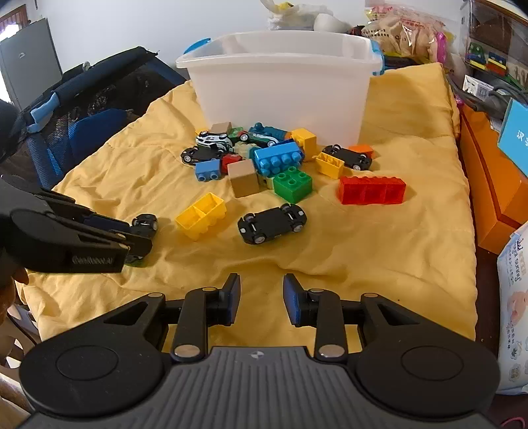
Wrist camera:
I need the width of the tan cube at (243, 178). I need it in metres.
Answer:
0.029 metres.
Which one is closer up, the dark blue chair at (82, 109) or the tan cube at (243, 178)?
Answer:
The tan cube.
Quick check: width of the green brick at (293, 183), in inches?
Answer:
1.5 inches.
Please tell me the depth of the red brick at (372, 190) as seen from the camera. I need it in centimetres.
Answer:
23.8 centimetres.
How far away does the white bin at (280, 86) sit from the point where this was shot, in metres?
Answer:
0.274 metres.
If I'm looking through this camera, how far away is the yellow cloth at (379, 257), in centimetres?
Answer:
20.4 centimetres.
